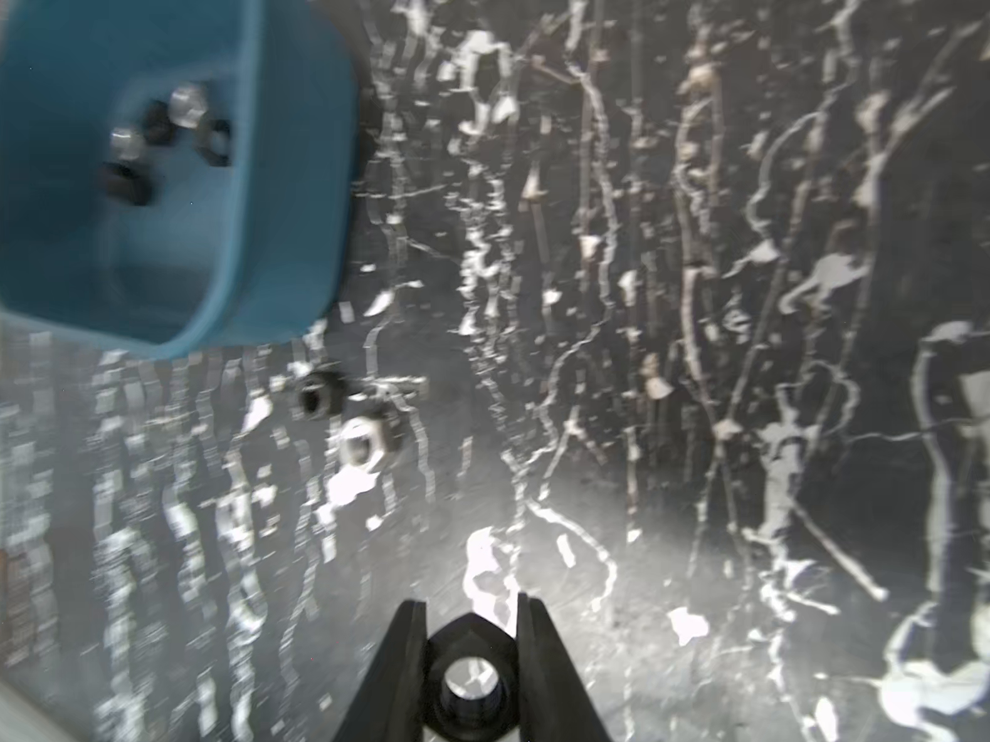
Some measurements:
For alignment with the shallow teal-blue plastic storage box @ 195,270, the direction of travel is left.
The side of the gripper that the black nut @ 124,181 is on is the left.
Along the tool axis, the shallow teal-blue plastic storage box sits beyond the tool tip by 19.6 cm.
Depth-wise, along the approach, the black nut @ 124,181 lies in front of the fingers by 22.6 cm.
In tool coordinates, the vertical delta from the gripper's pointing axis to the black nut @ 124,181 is 7.5 cm up.
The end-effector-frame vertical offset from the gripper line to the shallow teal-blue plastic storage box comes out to 2.9 cm up.
